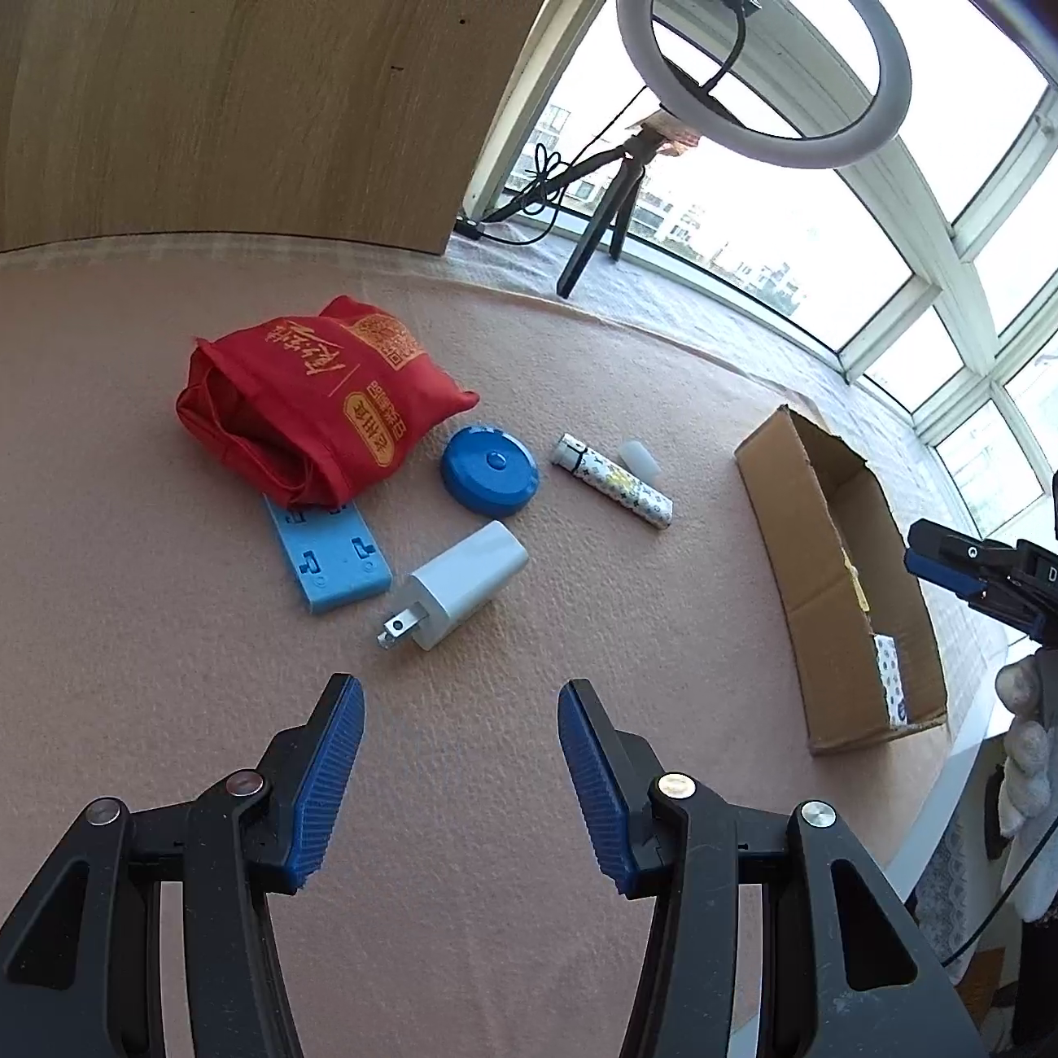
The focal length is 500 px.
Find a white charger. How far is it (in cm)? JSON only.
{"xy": [442, 592], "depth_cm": 17.5}
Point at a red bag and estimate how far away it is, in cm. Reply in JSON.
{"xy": [316, 409], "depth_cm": 18.9}
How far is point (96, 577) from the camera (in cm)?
16.2
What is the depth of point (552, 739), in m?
0.200
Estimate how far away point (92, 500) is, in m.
0.175
